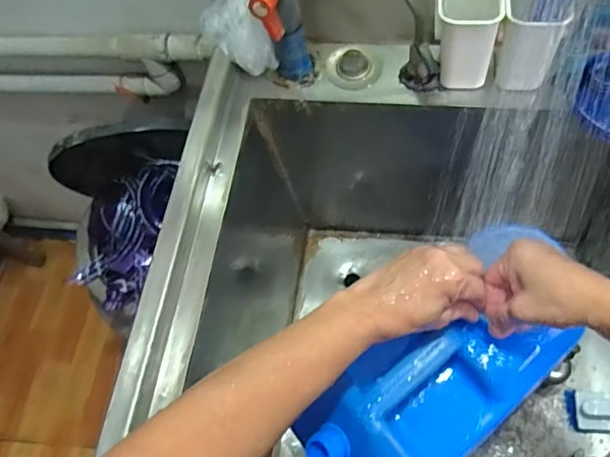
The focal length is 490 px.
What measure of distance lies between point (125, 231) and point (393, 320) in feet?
1.891

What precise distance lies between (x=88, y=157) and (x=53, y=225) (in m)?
1.041

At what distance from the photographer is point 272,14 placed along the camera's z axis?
55.5 centimetres

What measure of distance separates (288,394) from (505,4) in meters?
0.453

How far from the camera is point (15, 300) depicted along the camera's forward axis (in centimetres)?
158.4

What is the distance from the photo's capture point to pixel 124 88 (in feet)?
3.078

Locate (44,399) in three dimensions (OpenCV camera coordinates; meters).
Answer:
(-0.693, 0.475, 1.492)

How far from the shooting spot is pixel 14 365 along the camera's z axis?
1595 mm

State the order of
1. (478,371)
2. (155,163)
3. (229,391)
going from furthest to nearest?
(155,163), (478,371), (229,391)

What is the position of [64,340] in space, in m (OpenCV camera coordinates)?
(-0.650, 0.315, 1.509)

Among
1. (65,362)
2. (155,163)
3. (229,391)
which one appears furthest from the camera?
(65,362)

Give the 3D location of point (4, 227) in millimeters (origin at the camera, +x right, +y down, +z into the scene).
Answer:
(-830, 0, 1583)

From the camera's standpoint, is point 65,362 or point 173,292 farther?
point 65,362

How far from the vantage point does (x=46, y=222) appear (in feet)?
5.561

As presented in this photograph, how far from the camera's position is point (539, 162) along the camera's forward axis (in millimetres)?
820

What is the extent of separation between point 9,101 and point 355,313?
4.245 ft

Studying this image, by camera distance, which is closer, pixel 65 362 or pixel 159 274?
pixel 159 274

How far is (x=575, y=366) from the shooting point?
30.39 inches

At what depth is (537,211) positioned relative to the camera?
2.788ft

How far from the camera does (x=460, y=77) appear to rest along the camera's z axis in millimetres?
596

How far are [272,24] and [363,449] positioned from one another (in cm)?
44.9

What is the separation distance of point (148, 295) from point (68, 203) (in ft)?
4.379

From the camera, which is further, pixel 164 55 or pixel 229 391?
pixel 164 55
